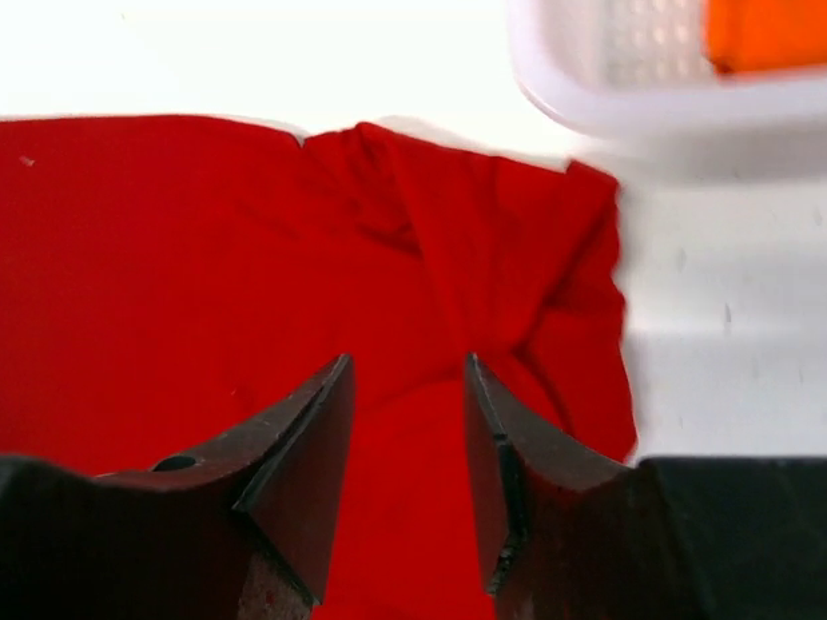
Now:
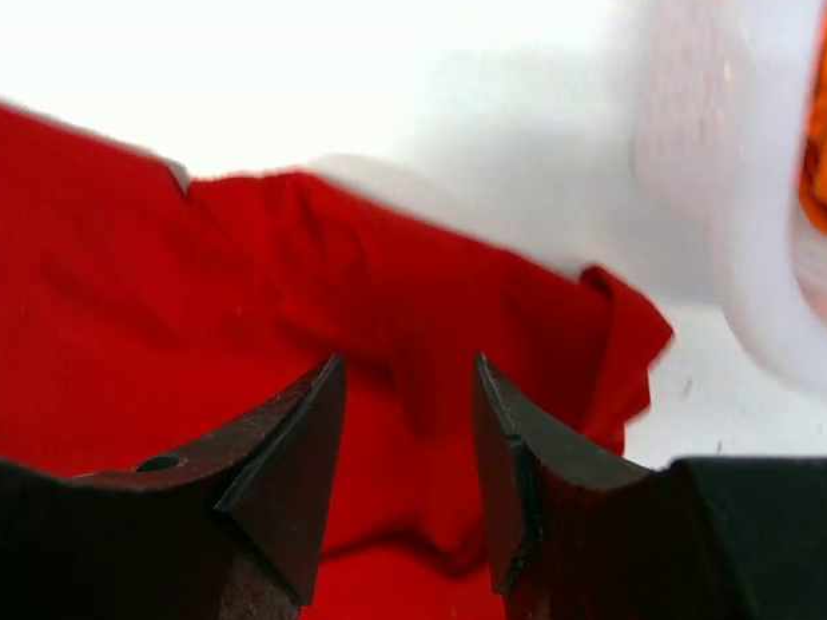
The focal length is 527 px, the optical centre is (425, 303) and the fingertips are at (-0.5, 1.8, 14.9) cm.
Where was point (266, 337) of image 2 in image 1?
[352, 236]
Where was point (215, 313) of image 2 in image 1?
[321, 221]
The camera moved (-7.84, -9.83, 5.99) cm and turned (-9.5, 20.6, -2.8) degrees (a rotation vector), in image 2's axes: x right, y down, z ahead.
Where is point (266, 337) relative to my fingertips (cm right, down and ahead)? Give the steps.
Match in image 1: (352, 236)
Lens distortion: small
Without the rotation = (352, 236) rotated by (9.5, -20.6, 2.8) degrees = (138, 119)
Disparity in y = 119 - 337 = -218 px
Pixels from centre = 119 - 303 = -184 px
Depth = (focal length * move down - pixels from centre * move ahead) / disparity = (527 * (-9.83) - (-184) * 5.99) / (-218) = (-5180.41 - (-1102.16)) / (-218) = -4078.25 / (-218) = 18.7 cm
Right of the camera = (x - centre x) * depth / focal length = (266 - 425) * 18.7 / 527 = -5.6 cm
Down from the camera = (y - centre y) * depth / focal length = (337 - 303) * 18.7 / 527 = 1.2 cm
From the fingertips = (right, down, depth) - fingertips = (-5.6, 1.2, 18.7) - (-0.5, 1.8, 14.9) = (-5.1, -0.6, 3.8) cm
Between the fingers? no
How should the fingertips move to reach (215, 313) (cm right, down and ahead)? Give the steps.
Match in image 1: (321, 221)
Lens distortion: small
Without the rotation = (321, 221) rotated by (9.5, -20.6, 2.8) degrees = (95, 95)
Disparity in y = 95 - 313 = -218 px
Pixels from centre = 95 - 303 = -208 px
Depth = (focal length * move down - pixels from centre * move ahead) / disparity = (527 * (-9.83) - (-208) * 5.99) / (-218) = (-5180.41 - (-1245.92)) / (-218) = -3934.49 / (-218) = 18.0 cm
Right of the camera = (x - centre x) * depth / focal length = (215 - 425) * 18.0 / 527 = -7.2 cm
Down from the camera = (y - centre y) * depth / focal length = (313 - 303) * 18.0 / 527 = 0.3 cm
From the fingertips = (right, down, depth) - fingertips = (-7.2, 0.3, 18.0) - (-0.5, 1.8, 14.9) = (-6.7, -1.5, 3.1) cm
Between the fingers? no
